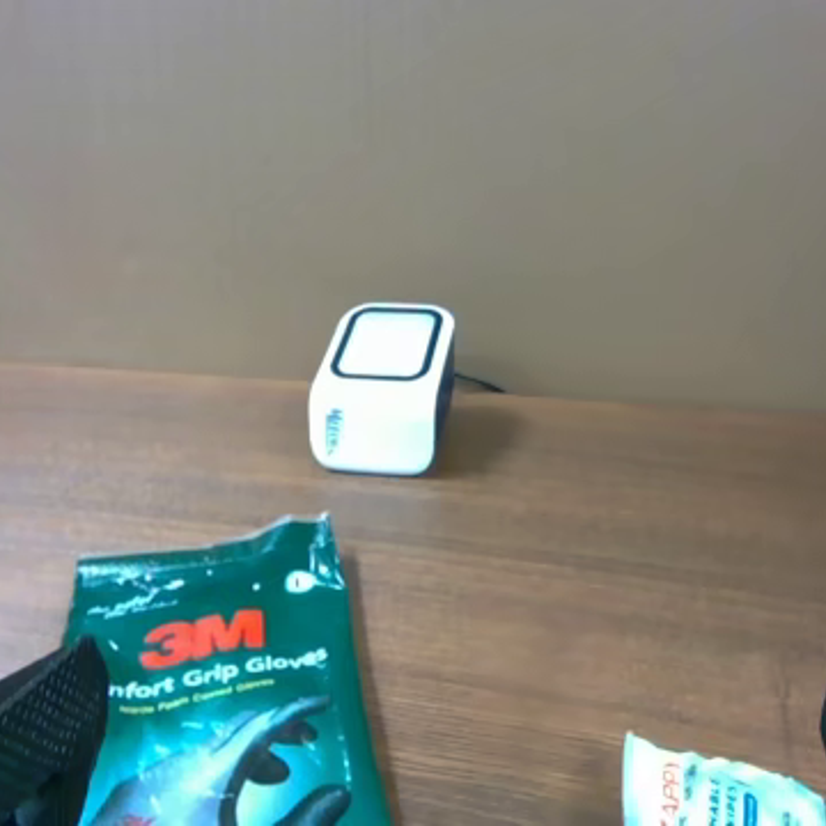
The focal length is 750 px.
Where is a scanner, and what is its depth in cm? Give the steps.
Location: (386, 388)
Edges: (312, 384), (449, 391)
Apparent size = √((449 - 312)² + (391 - 384)²) = 137 px
Physical size ≈ 9.5 cm
Depth = focal length · physical size / apparent size = 750 · 9.5 / 137 = 52.0 cm
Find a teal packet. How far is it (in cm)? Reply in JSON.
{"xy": [226, 680], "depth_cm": 32.4}
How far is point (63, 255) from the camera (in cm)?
68.0
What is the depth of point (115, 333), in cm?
70.6
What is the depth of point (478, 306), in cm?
61.9
